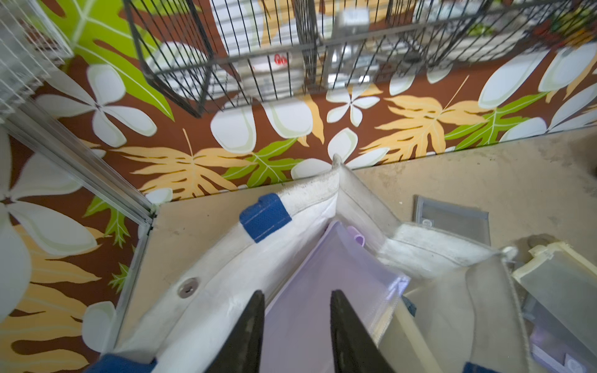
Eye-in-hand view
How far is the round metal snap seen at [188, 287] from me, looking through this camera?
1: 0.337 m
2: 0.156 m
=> 2
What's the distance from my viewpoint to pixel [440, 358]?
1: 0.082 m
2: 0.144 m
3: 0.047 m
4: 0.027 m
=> 2
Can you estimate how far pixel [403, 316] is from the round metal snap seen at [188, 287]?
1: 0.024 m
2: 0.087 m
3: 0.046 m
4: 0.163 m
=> 4
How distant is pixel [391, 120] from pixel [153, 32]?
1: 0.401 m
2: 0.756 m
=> 1
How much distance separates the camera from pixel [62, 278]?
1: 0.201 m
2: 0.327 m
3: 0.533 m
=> 2
